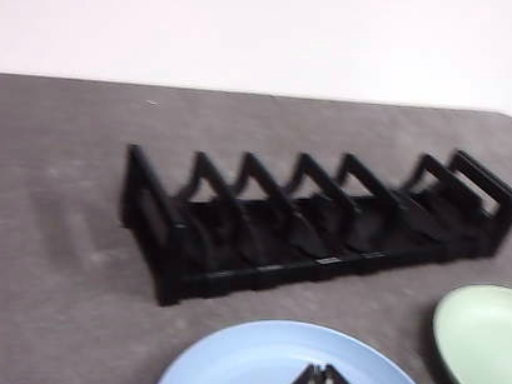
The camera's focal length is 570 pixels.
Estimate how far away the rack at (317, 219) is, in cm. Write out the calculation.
True span ≈ 41.0 cm
Edges: (122, 224), (509, 230)
Span in the image = √((509 − 122)² + (230 − 224)²) = 387 px
Depth = focal length × true span ÷ span in the image = 570 × 41.0 ÷ 387 = 60.4 cm
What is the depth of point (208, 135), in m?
0.699
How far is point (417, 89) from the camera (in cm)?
103.2
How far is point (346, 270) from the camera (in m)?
0.542
